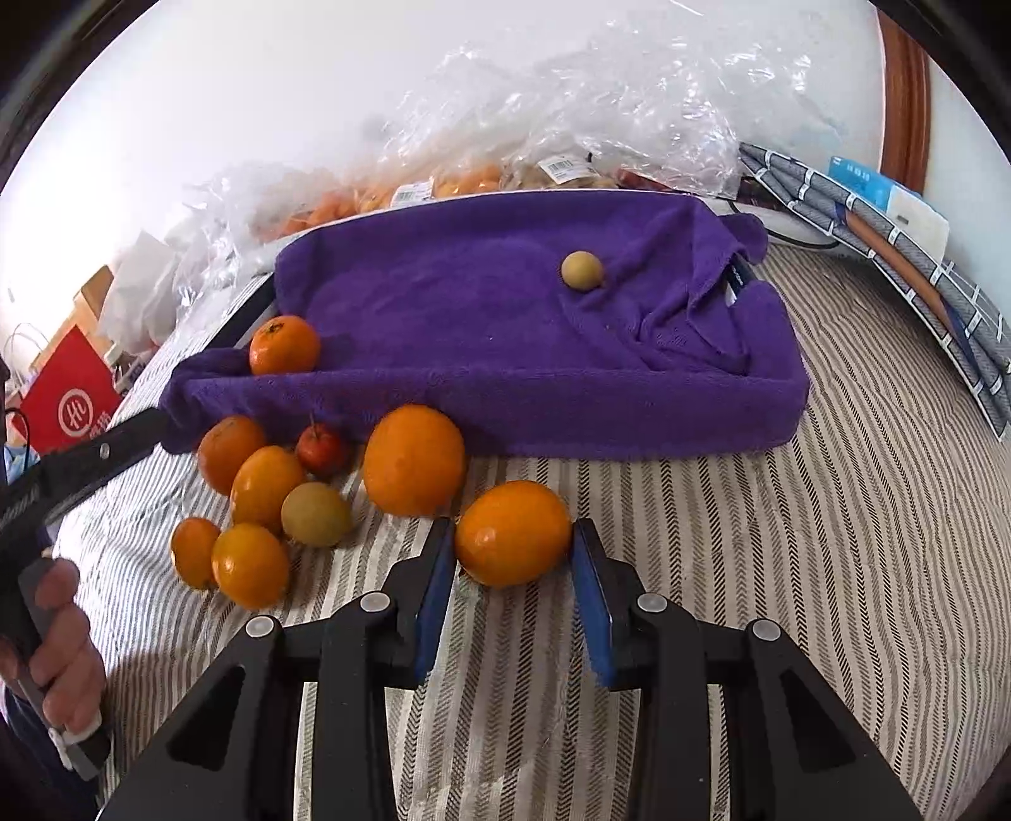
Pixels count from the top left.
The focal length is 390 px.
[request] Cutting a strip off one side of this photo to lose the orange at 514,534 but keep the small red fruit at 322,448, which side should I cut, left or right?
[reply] Right
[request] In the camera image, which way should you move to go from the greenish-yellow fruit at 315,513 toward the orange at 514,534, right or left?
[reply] Right
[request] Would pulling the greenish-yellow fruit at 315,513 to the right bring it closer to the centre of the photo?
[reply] Yes
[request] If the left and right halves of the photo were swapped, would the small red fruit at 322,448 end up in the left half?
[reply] No
